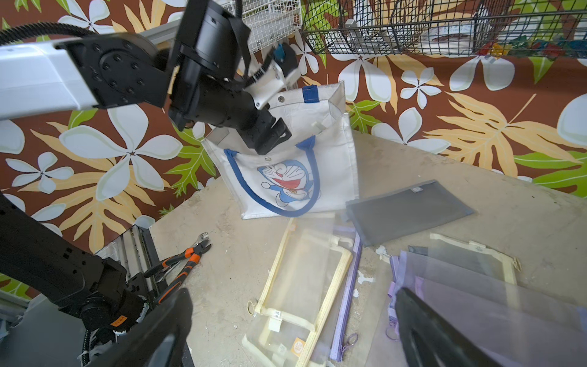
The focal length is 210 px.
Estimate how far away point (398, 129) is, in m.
0.63
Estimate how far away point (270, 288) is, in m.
0.42
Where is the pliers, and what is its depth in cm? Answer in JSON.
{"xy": [202, 245], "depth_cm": 53.3}
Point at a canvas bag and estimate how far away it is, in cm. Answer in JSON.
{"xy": [294, 181], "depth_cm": 46.8}
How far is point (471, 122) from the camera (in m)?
0.48
